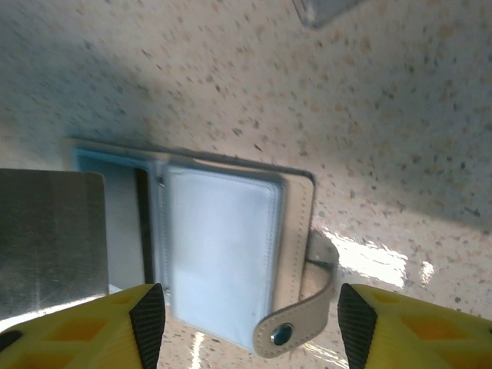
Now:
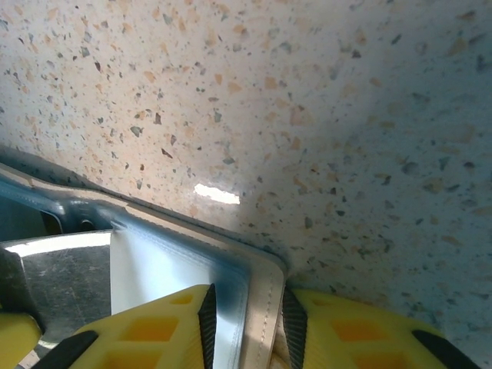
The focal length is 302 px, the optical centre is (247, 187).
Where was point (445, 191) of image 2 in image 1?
[436, 174]
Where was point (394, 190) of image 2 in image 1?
[407, 173]
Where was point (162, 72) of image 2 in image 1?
[266, 96]
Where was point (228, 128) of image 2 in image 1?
[306, 133]
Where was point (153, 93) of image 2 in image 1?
[256, 108]
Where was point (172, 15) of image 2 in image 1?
[280, 64]
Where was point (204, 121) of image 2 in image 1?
[290, 128]
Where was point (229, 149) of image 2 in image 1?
[305, 146]
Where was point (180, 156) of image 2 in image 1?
[268, 150]
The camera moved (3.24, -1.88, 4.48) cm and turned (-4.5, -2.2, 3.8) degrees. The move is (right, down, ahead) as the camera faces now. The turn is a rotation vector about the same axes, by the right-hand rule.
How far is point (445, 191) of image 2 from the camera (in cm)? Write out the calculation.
Same point in image 1: (436, 174)
Lens distortion: small
Without the rotation = (436, 174) rotated by (4.5, 2.2, -3.8) degrees = (452, 136)
Shift in y = 136 - 191 = -55 px
Pixels from centre = 136 - 187 = -51 px
Depth = (focal length × move down - pixels from centre × move ahead) / shift = (302 × (-1.88) - (-51) × 4.48) / (-55) = (-567.76 - (-228.48)) / (-55) = -339.28 / (-55) = 6.2 cm
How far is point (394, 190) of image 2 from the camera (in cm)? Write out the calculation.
Same point in image 1: (407, 173)
Lens distortion: small
Without the rotation = (407, 173) rotated by (4.5, 2.2, -3.8) degrees = (421, 137)
Shift in y = 137 - 190 = -53 px
Pixels from centre = 137 - 187 = -50 px
Depth = (focal length × move down - pixels from centre × move ahead) / shift = (302 × (-1.88) - (-50) × 4.48) / (-53) = (-567.76 - (-224)) / (-53) = -343.76 / (-53) = 6.5 cm
